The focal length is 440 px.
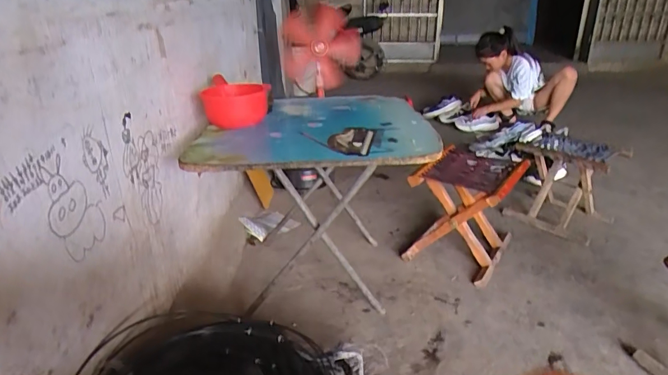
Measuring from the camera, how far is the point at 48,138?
0.631 metres

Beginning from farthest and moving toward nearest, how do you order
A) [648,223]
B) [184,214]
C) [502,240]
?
[648,223] > [502,240] > [184,214]

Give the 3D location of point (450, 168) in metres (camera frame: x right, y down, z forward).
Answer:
(0.359, -0.058, 1.350)

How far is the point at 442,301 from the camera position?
4.036 feet

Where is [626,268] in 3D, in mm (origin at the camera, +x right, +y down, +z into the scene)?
(887, 247, 1330)

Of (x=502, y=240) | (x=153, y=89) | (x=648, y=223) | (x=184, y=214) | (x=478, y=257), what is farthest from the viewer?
(x=648, y=223)

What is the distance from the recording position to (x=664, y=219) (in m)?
1.639

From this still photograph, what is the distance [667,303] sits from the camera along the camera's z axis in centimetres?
123.1

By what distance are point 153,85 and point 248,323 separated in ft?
1.795

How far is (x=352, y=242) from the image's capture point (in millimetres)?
1482

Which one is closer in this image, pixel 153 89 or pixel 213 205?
pixel 153 89

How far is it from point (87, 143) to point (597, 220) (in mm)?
1612

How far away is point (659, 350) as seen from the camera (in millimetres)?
1024

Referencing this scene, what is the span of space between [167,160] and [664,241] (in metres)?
1.616

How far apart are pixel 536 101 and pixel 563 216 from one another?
1.352m

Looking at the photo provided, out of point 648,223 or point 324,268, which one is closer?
point 324,268

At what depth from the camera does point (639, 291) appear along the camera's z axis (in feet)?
4.115

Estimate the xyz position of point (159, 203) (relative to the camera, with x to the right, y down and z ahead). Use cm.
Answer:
(-39.8, 3.6, 100.3)

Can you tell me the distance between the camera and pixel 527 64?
2.578m

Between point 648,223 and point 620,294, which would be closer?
point 620,294

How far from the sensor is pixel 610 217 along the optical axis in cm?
161.7

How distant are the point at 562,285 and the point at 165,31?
128.7 cm

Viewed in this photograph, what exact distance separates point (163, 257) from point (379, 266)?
62.4 centimetres
